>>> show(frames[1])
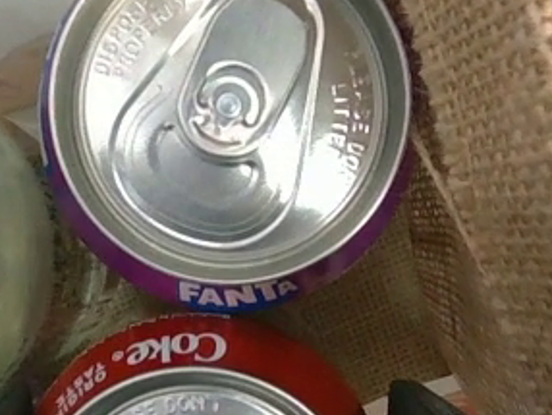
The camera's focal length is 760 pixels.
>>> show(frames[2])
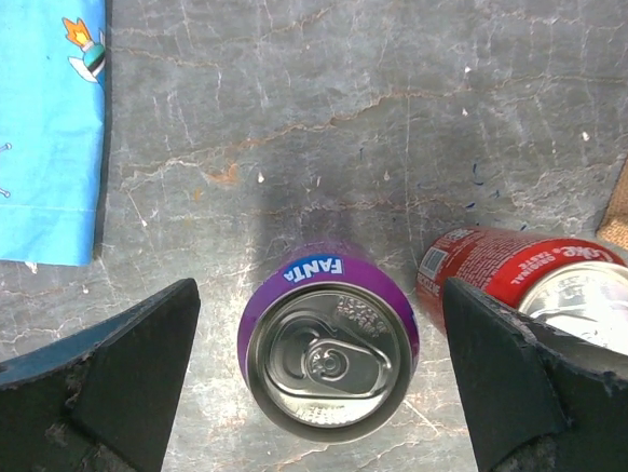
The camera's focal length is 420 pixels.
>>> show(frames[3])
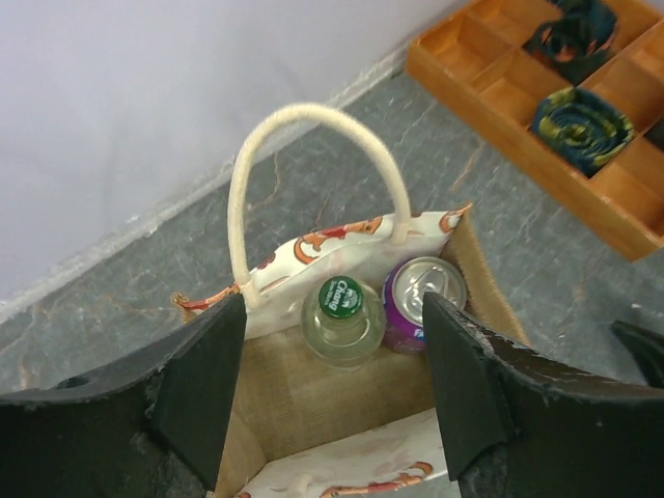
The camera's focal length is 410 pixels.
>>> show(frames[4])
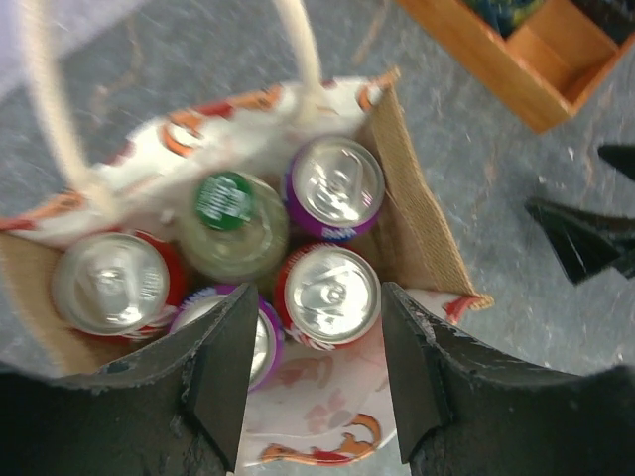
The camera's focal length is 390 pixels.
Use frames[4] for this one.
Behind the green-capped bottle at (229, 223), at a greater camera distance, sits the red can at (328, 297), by 55 mm.
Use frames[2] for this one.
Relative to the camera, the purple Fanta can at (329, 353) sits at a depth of 135 mm.
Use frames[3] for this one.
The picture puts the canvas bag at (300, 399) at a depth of 377 mm.
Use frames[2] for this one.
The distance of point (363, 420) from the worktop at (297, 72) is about 184 mm.
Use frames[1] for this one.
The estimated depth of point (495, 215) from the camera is 104 mm.
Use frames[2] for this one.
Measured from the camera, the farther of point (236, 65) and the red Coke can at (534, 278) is point (236, 65).
